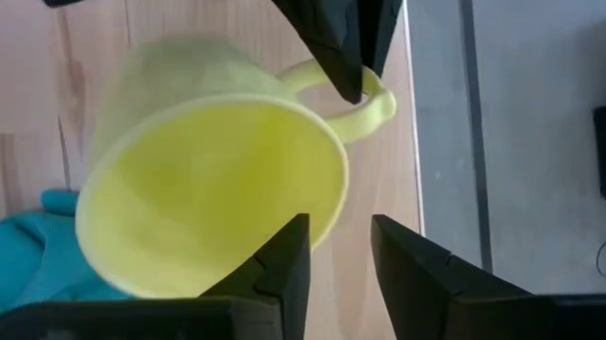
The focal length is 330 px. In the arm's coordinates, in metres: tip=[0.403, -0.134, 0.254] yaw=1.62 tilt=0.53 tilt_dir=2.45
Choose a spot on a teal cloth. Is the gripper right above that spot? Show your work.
Teal cloth: at (47, 273)
Where the gripper would land: (325, 220)
Gap right in the image ≈ -0.148 m
Gap up in the image ≈ -0.054 m
Image right, in the arm's axes = (cos(yaw), sin(yaw)) = (cos(1.62), sin(1.62)) = (-0.049, 0.999)
Image up, in the arm's axes = (-sin(yaw), cos(yaw)) = (-0.999, -0.049)
Move = gap right × image right + gap up × image up = -0.148 × (-0.049, 0.999) + (-0.054) × (-0.999, -0.049) = (0.061, -0.145) m
New position = tip + move = (0.403, -0.134) + (0.061, -0.145) = (0.464, -0.279) m
Distance to move = √(0.061² + (-0.145)²) = 0.157 m
Lined up (within 0.02 m)? 0.157 ≥ 0.02, so no
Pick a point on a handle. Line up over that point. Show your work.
Handle: at (355, 124)
Where the gripper would land: (325, 220)
Gap right in the image ≈ 0.008 m
Gap up in the image ≈ 0.038 m
Image right, in the arm's axes = (cos(yaw), sin(yaw)) = (cos(1.62), sin(1.62)) = (-0.049, 0.999)
Image up, in the arm's axes = (-sin(yaw), cos(yaw)) = (-0.999, -0.049)
Move = gap right × image right + gap up × image up = 0.008 × (-0.049, 0.999) + 0.038 × (-0.999, -0.049) = (-0.038, 0.006) m
New position = tip + move = (0.403, -0.134) + (-0.038, 0.006) = (0.365, -0.128) m
Distance to move = √((-0.038)² + 0.006²) = 0.038 m
Lined up to begin with (within 0.02 m)? 0.038 ≥ 0.02, so no
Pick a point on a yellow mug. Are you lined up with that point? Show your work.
Yellow mug: at (218, 159)
Where the gripper would land: (325, 220)
Gap right in the image ≈ -0.039 m
Gap up in the image ≈ 0.025 m
Image right, in the arm's axes = (cos(yaw), sin(yaw)) = (cos(1.62), sin(1.62)) = (-0.049, 0.999)
Image up, in the arm's axes = (-sin(yaw), cos(yaw)) = (-0.999, -0.049)
Move = gap right × image right + gap up × image up = -0.039 × (-0.049, 0.999) + 0.025 × (-0.999, -0.049) = (-0.023, -0.040) m
New position = tip + move = (0.403, -0.134) + (-0.023, -0.040) = (0.380, -0.174) m
Distance to move = √((-0.023)² + (-0.040)²) = 0.046 m
Lined up (within 0.02 m)? 0.046 ≥ 0.02, so no
